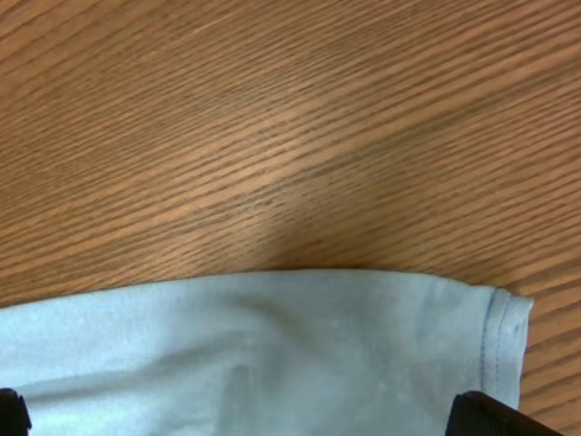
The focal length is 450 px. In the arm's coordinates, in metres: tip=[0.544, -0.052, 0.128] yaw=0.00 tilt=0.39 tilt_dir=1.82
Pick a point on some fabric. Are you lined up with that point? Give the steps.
Fabric: at (248, 385)
Going straight down, the gripper lands at: (264, 305)
Error right in the picture ≈ -0.008 m
Error up in the picture ≈ -0.040 m
Picture right, in the arm's axes = (cos(yaw), sin(yaw)) = (cos(0.00), sin(0.00)) = (1.000, 0.000)
Picture up, in the arm's axes = (-sin(yaw), cos(yaw)) = (0.000, 1.000)
Move = error right * picture right + error up * picture up = -0.008 * (1.000, 0.000) + (-0.040) * (0.000, 1.000) = (-0.008, -0.040) m
Target = tip + move = (0.544, -0.052) + (-0.008, -0.040) = (0.536, -0.092) m
Distance to move = sqrt((-0.008)^2 + (-0.040)^2) = 0.041 m
Lined up (within 0.02 m)? 0.041 >= 0.02, so no
